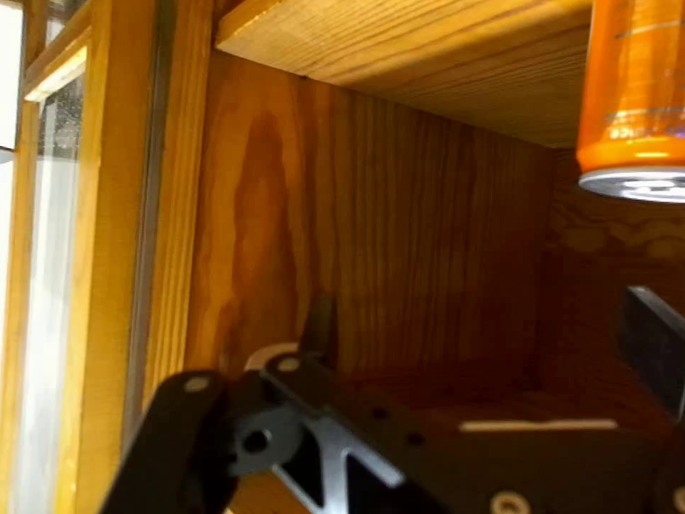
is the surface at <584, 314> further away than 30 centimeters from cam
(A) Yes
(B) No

A

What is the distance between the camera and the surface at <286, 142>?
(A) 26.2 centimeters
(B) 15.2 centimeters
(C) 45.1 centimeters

C

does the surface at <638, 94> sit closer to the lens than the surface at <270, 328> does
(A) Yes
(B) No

A

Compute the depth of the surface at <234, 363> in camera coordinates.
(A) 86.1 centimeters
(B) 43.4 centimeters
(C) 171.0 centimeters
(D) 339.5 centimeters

B

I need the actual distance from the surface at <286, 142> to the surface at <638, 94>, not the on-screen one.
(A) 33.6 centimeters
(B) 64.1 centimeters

A

